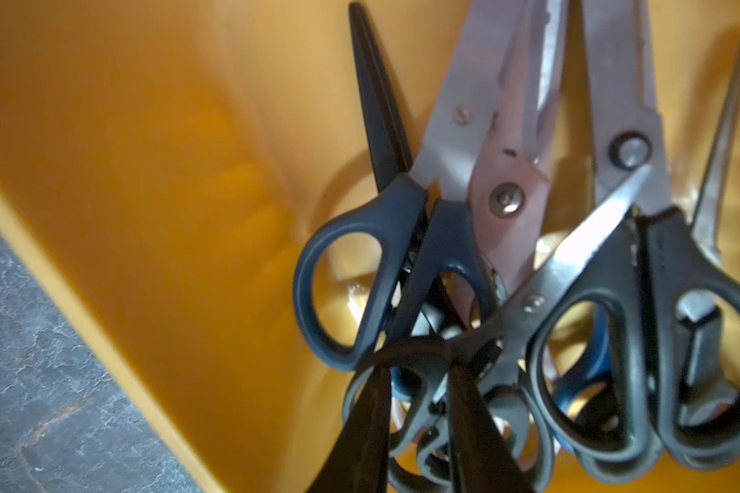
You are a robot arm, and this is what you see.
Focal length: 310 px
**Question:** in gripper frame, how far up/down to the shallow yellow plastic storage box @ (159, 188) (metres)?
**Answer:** Move the gripper 0.059 metres up.

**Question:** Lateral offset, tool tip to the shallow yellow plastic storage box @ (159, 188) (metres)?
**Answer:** Around 0.064 metres left.

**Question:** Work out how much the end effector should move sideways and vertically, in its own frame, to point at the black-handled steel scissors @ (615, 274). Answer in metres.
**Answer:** Go 0.054 metres right and 0.036 metres up.

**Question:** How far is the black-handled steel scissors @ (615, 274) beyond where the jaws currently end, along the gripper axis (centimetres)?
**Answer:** Approximately 0.7 centimetres.

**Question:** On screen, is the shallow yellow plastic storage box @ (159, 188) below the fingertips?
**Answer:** No.

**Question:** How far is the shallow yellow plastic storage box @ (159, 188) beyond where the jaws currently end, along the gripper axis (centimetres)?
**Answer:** 0.8 centimetres ahead.

